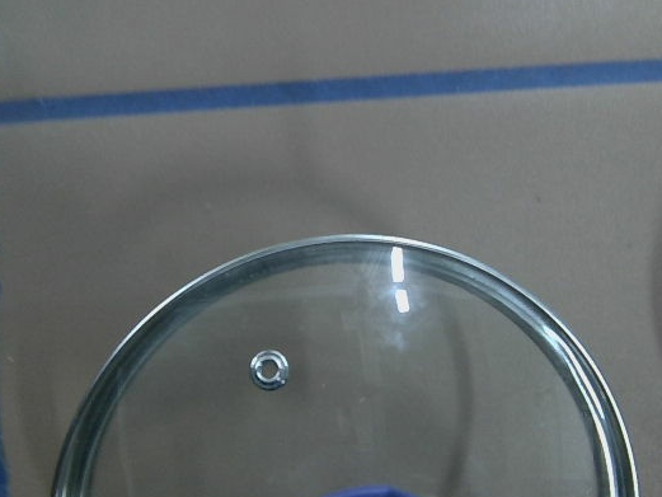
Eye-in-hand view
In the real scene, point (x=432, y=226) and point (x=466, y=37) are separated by 8.1 centimetres, point to point.
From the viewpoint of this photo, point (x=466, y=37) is 25.0 centimetres away.
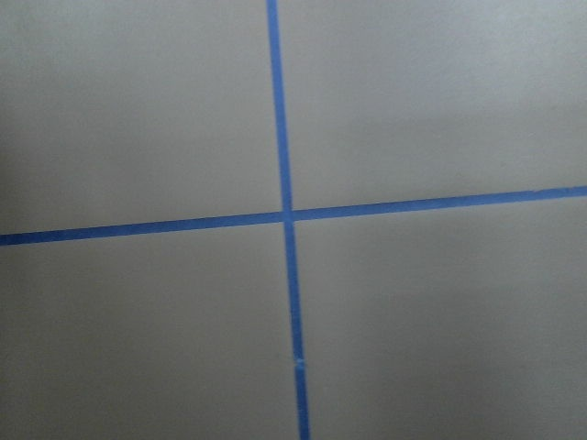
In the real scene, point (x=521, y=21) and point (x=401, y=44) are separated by 11.9 centimetres, point to point.
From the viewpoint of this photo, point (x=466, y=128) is 40.0 centimetres away.
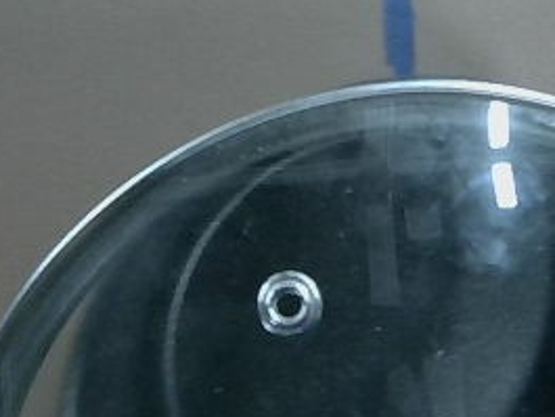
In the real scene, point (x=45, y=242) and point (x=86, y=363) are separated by 8.6 centimetres, point to point.
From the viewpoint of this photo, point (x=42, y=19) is 32.0 centimetres away.
